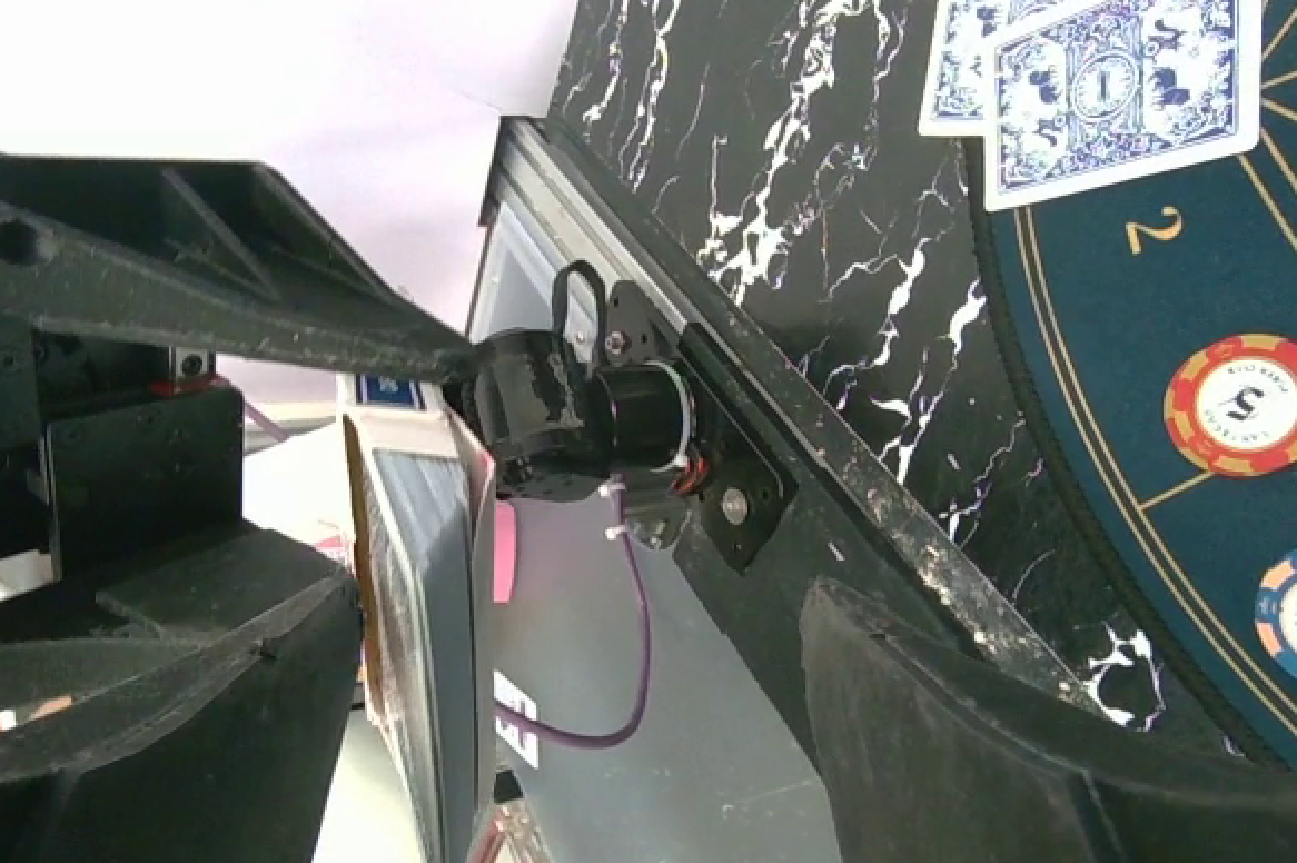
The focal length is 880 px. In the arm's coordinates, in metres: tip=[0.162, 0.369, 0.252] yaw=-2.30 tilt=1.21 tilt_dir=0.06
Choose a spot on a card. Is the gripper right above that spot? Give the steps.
Card: at (1126, 83)
Where the gripper would land: (577, 596)
Gap right in the picture ≈ -0.049 m (as if seen from straight overhead; perspective puts the point's pixel right of the landing spot)
Gap up in the picture ≈ 0.128 m
Picture right, in the arm's axes = (cos(yaw), sin(yaw)) = (cos(-2.30), sin(-2.30)) = (-0.666, -0.746)
Picture up, in the arm's axes = (-sin(yaw), cos(yaw)) = (0.746, -0.666)
Move = gap right · picture right + gap up · picture up = -0.049 · (-0.666, -0.746) + 0.128 · (0.746, -0.666) = (0.128, -0.049) m
Target = tip + move = (0.162, 0.369) + (0.128, -0.049) = (0.290, 0.320) m
Distance to move = √(0.128² + (-0.049)²) = 0.137 m
Lined up (within 0.02 m)? 0.137 ≥ 0.02, so no
